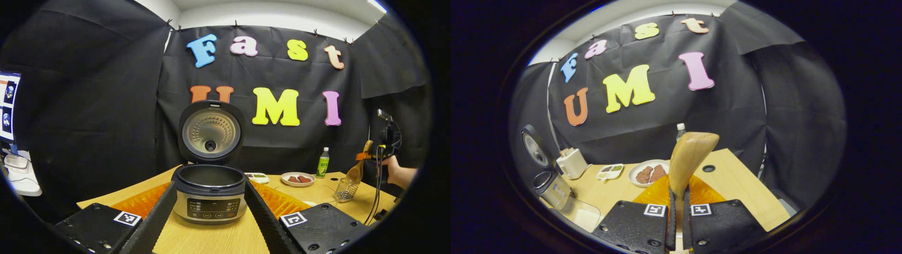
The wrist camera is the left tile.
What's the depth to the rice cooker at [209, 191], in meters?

0.288 m.

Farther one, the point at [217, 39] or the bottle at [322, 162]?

The point at [217, 39].

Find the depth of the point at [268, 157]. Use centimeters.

94.1 cm.

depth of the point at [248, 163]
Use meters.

0.953 m.

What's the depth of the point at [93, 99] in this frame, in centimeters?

54.1 cm.

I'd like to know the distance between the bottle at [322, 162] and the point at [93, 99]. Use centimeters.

131.2 cm.

